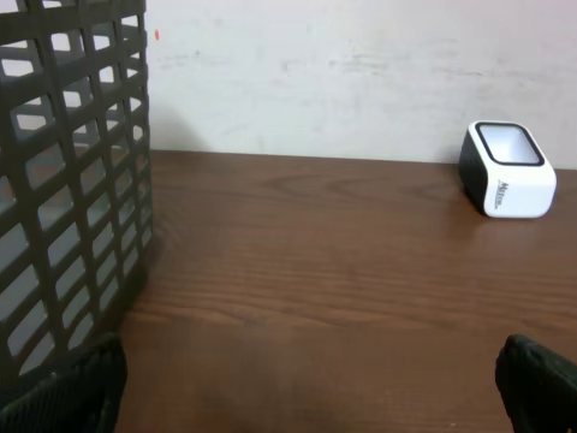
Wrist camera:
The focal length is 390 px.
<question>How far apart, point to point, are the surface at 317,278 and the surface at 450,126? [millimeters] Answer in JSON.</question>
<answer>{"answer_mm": 362}</answer>
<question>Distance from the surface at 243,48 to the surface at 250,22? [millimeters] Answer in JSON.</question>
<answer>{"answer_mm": 35}</answer>
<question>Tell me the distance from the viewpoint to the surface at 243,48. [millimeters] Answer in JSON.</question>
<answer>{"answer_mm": 545}</answer>
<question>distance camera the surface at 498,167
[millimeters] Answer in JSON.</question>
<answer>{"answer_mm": 453}</answer>
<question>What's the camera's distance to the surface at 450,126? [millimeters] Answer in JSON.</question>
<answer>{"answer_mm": 586}</answer>
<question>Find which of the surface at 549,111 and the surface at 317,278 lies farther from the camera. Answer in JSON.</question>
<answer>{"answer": "surface at 549,111"}</answer>
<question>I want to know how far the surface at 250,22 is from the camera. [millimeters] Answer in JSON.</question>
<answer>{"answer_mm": 528}</answer>
